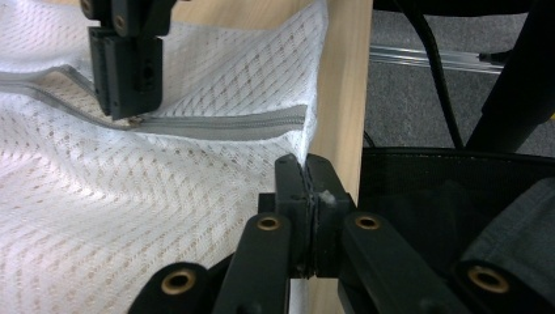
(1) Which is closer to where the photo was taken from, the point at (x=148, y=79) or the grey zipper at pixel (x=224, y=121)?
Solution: point at (x=148, y=79)
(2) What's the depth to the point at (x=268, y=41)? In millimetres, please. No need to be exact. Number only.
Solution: 169
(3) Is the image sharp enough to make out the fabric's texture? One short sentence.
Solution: Yes, the mesh holes are visible, though the image is a little soft.
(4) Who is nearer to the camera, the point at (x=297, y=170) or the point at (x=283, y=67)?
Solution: point at (x=297, y=170)
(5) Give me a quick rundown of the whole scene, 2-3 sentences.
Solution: A white mesh fabric item with a grey zipper lies on a light wood table, with black gripper fingers at its edge and another black gripper-like part over the zipper. To the right, past the table edge, there's a dark bin or bag-like container with dark fabric in it. Grey carpet and a black cable are visible behind it.
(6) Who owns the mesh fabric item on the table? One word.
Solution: Unknown
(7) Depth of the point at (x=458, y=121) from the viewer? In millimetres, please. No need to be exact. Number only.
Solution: 934
